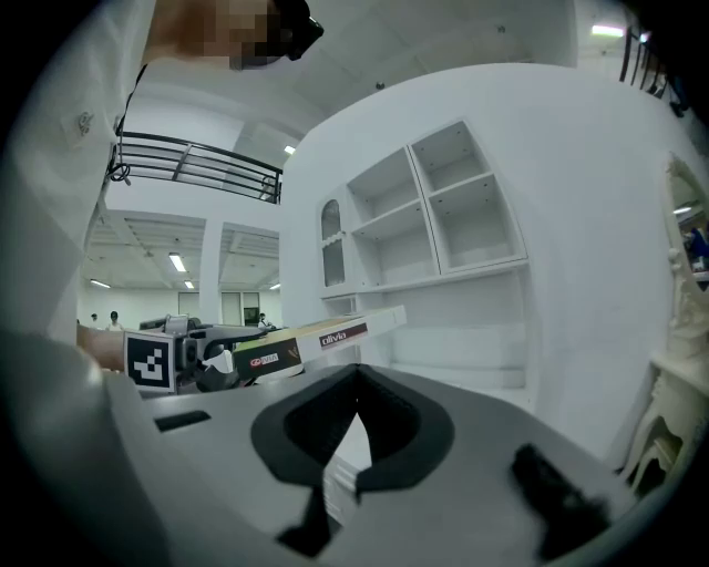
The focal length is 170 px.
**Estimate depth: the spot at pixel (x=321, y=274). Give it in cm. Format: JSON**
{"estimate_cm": 101.7}

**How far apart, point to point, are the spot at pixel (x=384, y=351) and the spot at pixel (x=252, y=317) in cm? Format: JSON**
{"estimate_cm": 550.6}

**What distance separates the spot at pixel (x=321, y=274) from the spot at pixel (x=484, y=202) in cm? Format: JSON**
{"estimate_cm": 94.2}

